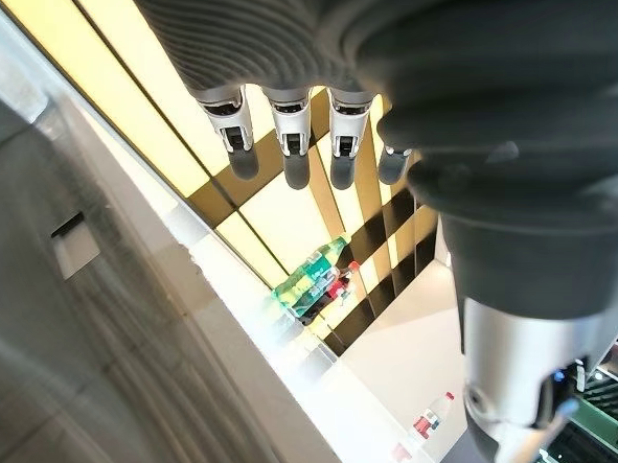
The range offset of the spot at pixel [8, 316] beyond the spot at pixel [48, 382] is 3.1 centimeters.
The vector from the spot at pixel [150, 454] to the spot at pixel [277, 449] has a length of 5.7 centimeters.
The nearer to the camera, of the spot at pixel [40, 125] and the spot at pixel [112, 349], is the spot at pixel [112, 349].
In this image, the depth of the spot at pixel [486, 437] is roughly 10.0 centimeters.
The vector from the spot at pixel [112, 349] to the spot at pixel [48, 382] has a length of 3.7 centimeters.
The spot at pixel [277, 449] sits 11.9 centimeters from the camera.
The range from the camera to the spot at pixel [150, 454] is 13.4 centimeters.
